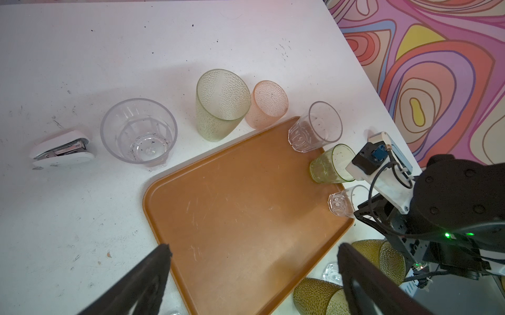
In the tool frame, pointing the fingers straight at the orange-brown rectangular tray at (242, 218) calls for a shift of 1.7 centimetres left and 15.5 centimetres down.
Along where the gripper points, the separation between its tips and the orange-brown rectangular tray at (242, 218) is 18.1 centimetres.
